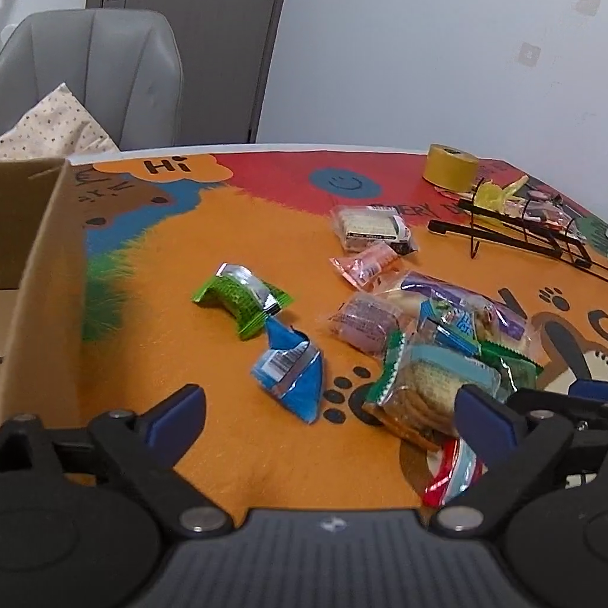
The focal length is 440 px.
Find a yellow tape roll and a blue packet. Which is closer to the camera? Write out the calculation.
Yellow tape roll: at (451, 165), depth ~ 60.8 cm
Blue packet: at (288, 370), depth ~ 24.2 cm
Comparison: 24.2 < 60.8
Closer to the camera: blue packet
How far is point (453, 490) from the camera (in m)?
0.212
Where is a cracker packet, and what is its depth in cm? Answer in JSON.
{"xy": [431, 380], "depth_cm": 23.3}
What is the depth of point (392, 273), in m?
0.375
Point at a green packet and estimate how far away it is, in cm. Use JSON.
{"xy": [241, 298], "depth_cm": 28.6}
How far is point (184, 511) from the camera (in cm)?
6.1
